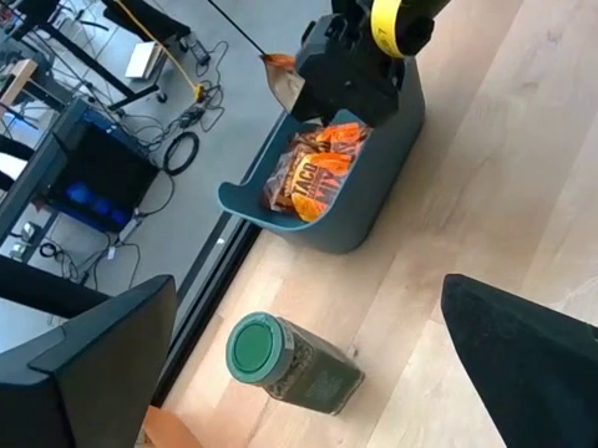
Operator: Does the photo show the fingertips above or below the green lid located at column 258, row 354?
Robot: Above
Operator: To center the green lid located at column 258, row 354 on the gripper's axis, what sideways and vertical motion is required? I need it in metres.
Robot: 0.017 m left, then 0.102 m down
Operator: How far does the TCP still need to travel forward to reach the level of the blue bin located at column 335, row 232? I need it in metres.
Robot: 0.212 m
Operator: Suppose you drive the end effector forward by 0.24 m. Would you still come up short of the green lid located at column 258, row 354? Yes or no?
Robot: No
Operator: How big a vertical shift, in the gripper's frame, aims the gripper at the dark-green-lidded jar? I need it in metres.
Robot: 0.102 m down
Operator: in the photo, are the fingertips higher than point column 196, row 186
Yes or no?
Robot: No
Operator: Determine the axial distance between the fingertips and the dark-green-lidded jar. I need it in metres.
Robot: 0.105 m
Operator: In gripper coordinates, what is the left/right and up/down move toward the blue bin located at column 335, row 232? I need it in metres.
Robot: 0.044 m right, then 0.060 m down
